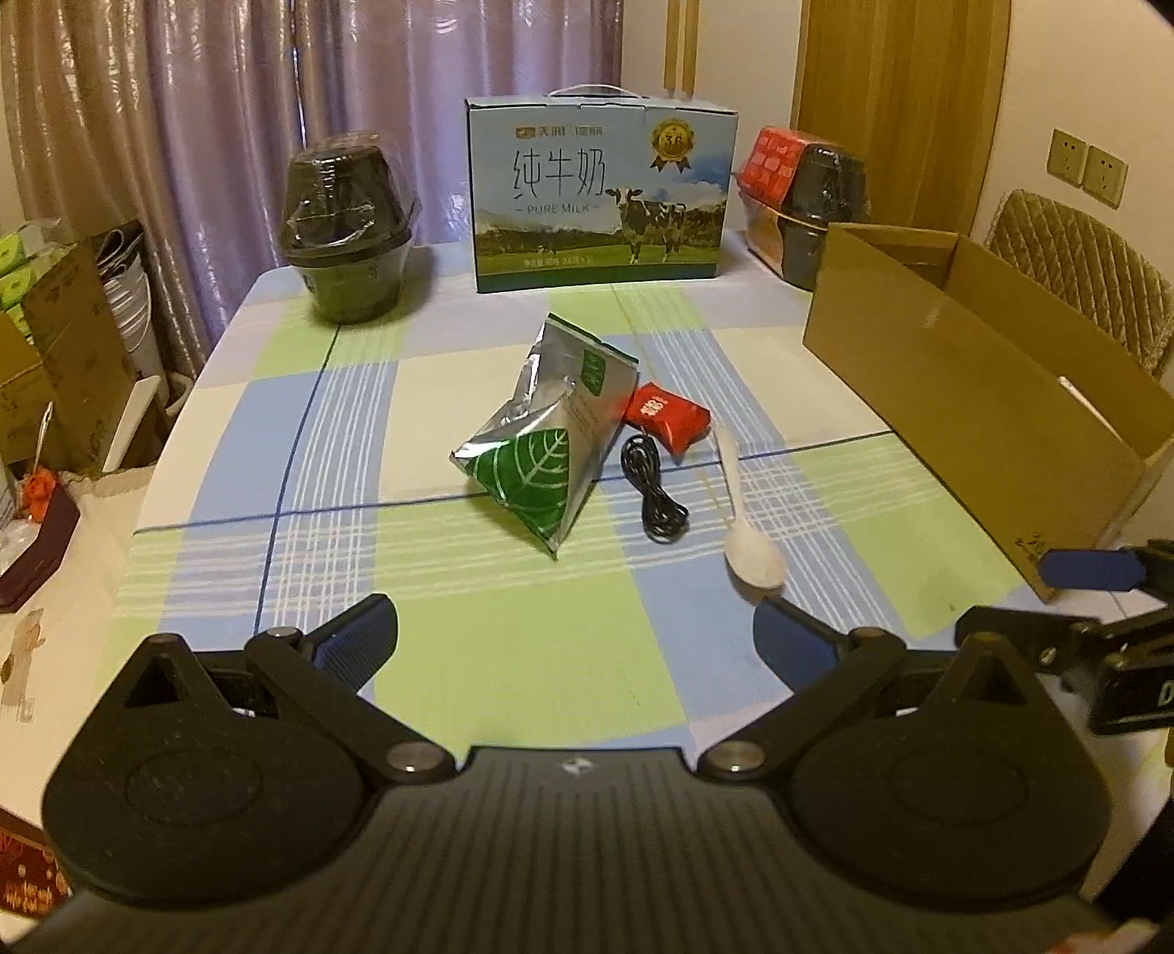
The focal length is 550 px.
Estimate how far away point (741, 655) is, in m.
0.265
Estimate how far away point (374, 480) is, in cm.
35.4
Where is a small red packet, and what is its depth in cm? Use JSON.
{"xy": [668, 420], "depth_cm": 37.6}
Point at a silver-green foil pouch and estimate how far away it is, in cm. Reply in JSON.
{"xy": [547, 448], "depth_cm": 32.5}
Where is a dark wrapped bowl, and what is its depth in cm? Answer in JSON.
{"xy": [349, 232], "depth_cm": 42.5}
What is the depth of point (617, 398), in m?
0.386
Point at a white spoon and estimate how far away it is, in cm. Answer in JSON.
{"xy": [745, 525], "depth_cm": 32.4}
